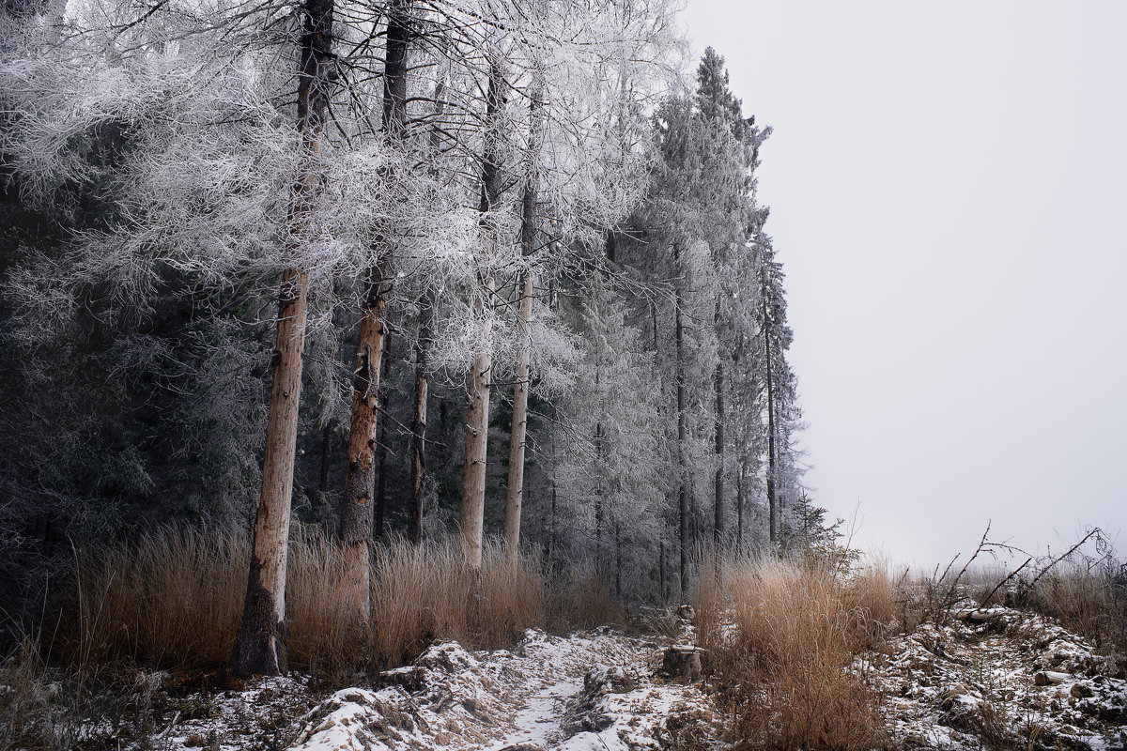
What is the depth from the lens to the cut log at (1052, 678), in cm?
388.7
